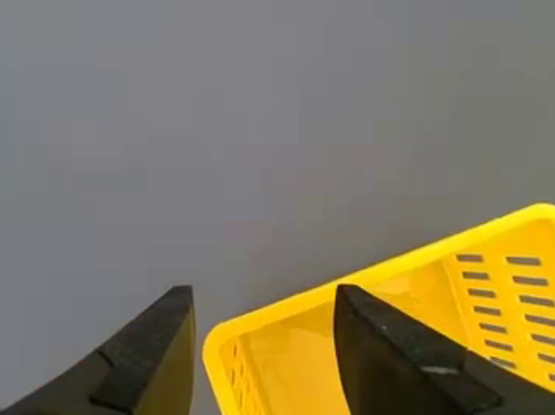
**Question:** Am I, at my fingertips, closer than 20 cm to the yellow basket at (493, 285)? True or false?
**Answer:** True

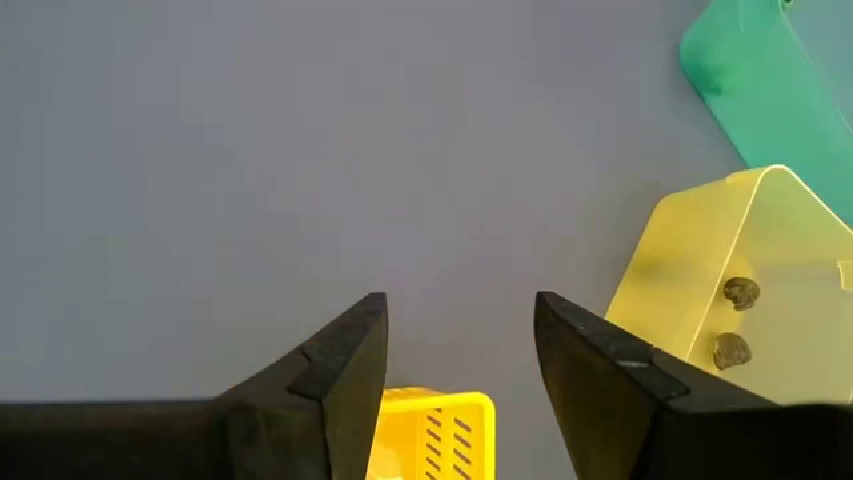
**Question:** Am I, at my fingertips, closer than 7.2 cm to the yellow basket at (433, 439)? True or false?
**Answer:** False

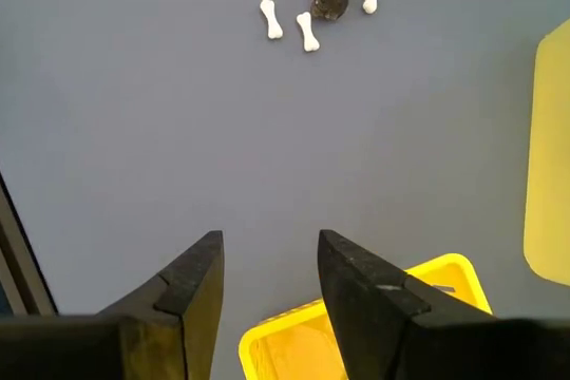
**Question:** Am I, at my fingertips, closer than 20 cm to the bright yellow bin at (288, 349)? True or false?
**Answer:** True

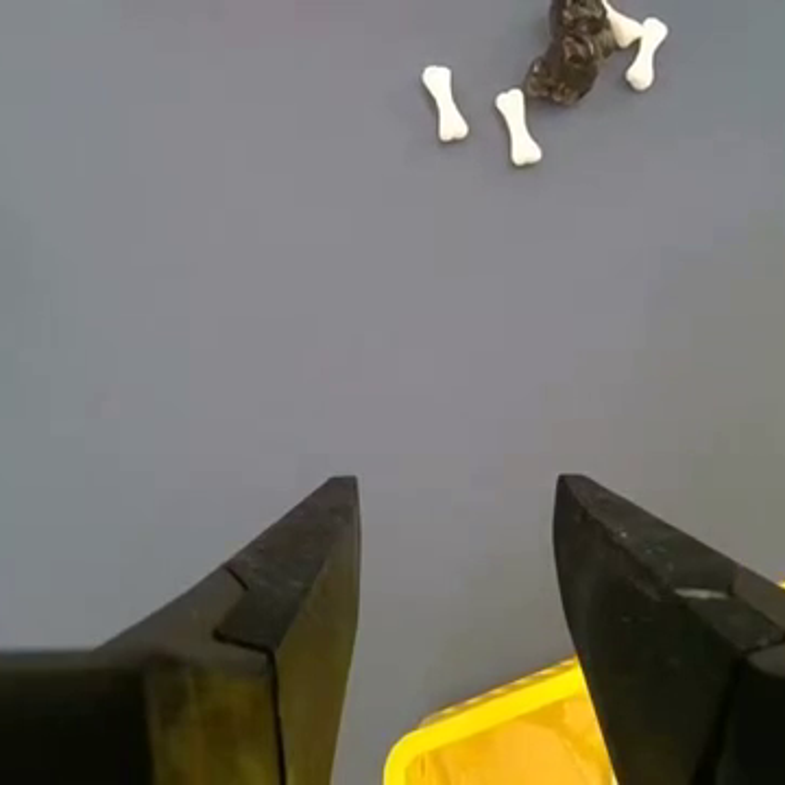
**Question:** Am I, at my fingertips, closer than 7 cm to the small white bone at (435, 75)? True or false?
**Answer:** False

